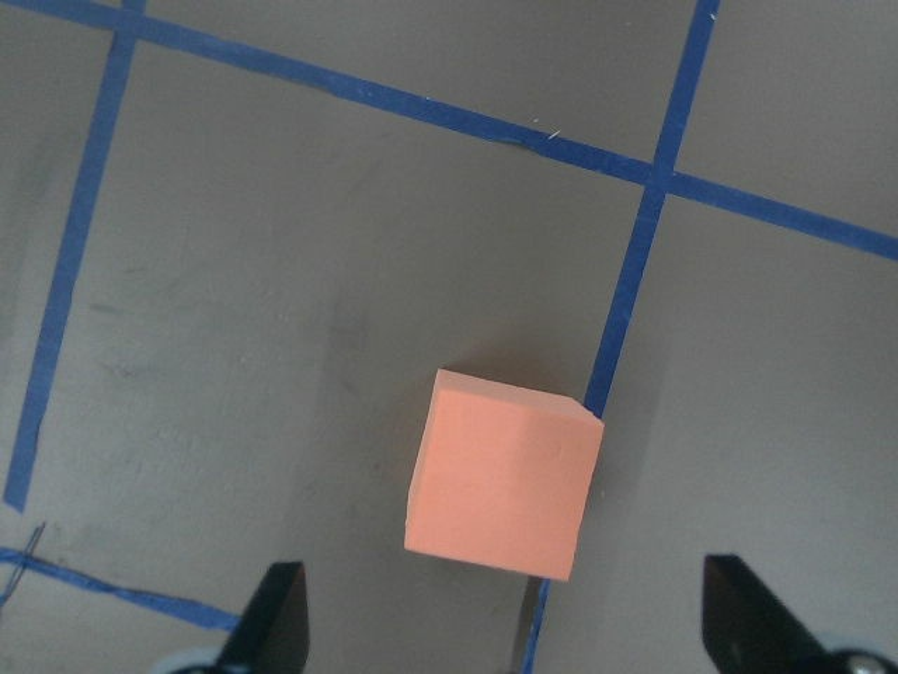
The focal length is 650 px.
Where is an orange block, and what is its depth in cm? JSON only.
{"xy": [510, 452], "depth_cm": 23.2}
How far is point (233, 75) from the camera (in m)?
0.28
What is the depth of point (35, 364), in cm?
28.2
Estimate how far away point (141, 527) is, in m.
0.29
